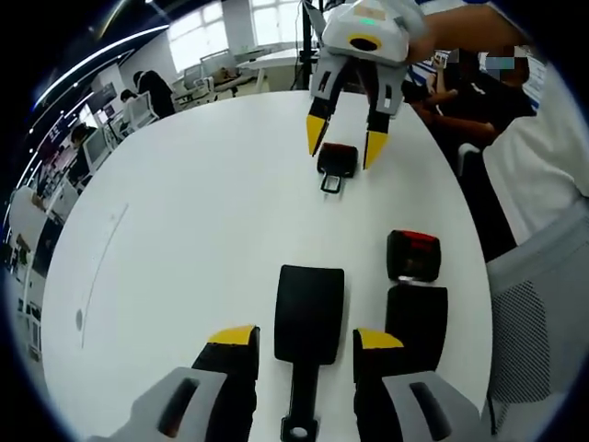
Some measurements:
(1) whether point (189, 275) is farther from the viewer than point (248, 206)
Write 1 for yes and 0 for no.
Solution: 0
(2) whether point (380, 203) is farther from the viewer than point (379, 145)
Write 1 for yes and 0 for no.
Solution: 1
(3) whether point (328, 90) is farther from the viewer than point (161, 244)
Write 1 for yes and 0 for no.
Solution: 0
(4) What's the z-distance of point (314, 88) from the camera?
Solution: Approximately 17.0 centimeters.
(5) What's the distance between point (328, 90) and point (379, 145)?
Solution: Approximately 8.2 centimeters.
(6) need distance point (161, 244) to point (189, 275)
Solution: Approximately 6.8 centimeters.
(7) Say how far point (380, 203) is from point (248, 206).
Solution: Approximately 15.4 centimeters.
